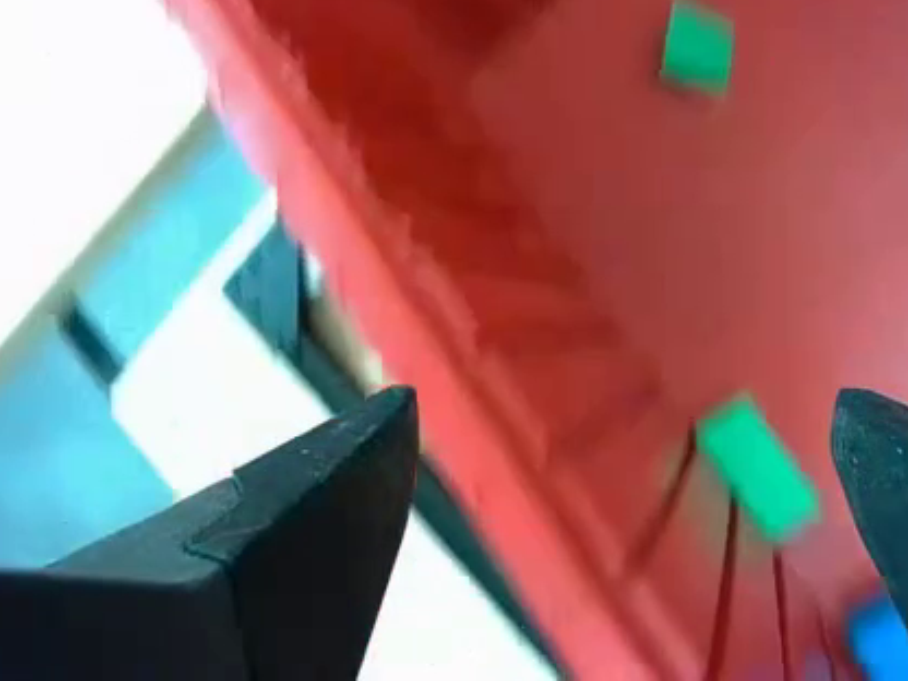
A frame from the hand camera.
the small green block located at 699,38 approach depth from the jaw tips	28.4 centimeters
the small green block located at 699,38 left-right relation to gripper	right
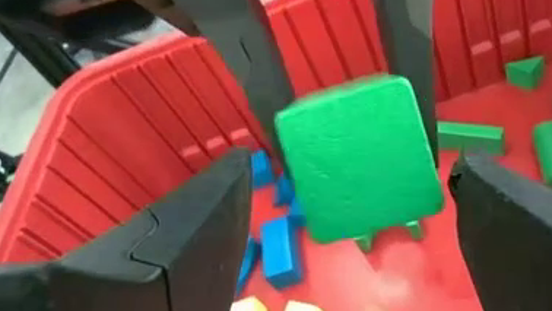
the blue block located at 278,231 approach depth from the jaw tips	29.8 centimeters
the blue block located at 278,231 left-right relation to gripper	left
